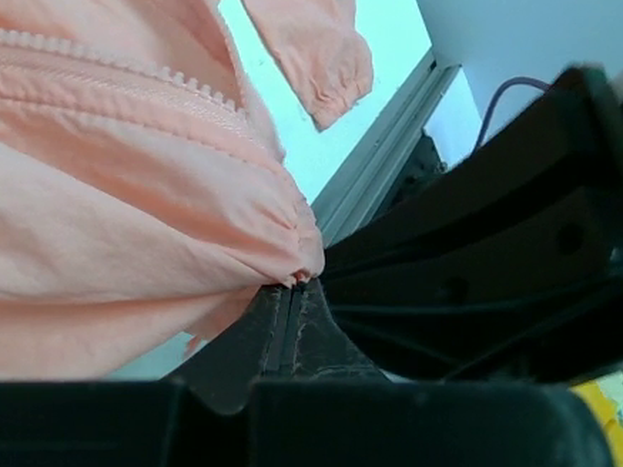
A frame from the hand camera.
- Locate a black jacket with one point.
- I can't tell, because I don't see any black jacket.
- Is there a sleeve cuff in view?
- yes
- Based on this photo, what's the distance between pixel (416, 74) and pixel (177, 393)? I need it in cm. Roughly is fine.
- approximately 64 cm
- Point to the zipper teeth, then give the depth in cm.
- (84, 57), 13 cm
